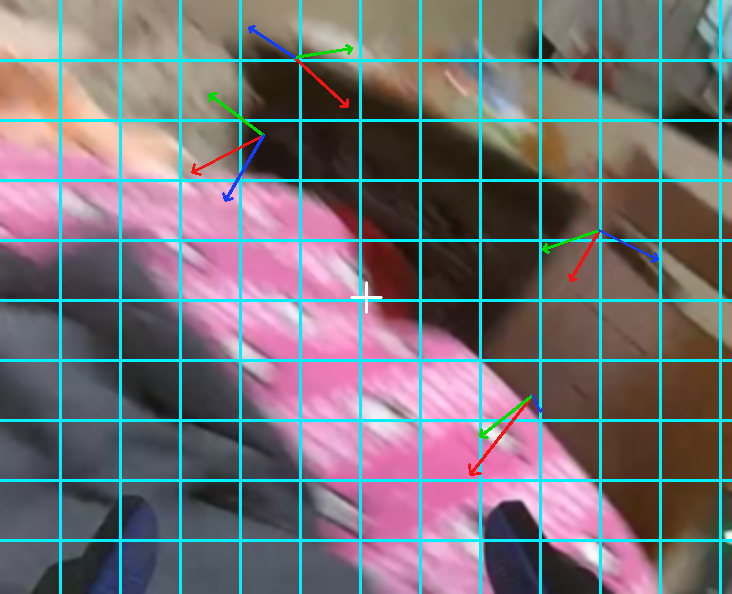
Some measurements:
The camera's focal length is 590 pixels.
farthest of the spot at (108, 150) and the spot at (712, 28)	spot at (712, 28)
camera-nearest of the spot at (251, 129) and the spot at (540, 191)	spot at (540, 191)
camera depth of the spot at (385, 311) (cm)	85
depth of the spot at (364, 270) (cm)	84
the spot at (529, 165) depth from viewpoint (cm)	90
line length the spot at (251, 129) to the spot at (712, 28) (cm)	244
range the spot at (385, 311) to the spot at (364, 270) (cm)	7
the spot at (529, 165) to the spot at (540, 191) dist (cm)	5
